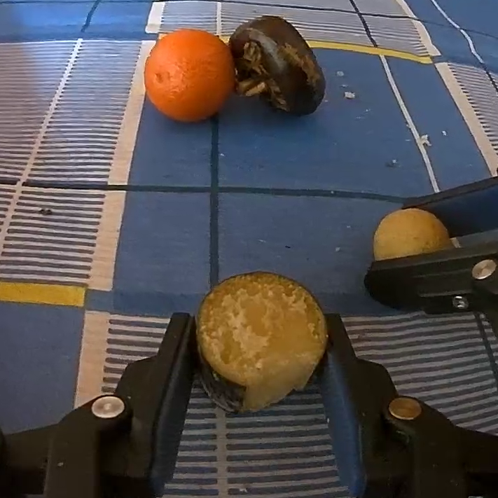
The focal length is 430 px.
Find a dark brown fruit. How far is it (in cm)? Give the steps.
Location: (274, 60)
Edges: (237, 74), (316, 59)
Size in the image = √((316 - 237)² + (74 - 59)²) = 80 px
Physical size ≈ 3.3 cm
Depth = focal length · physical size / size in the image = 430 · 3.3 / 80 = 17.7 cm
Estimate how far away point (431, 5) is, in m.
0.289
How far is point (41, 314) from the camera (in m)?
0.123
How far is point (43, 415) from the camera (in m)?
0.104
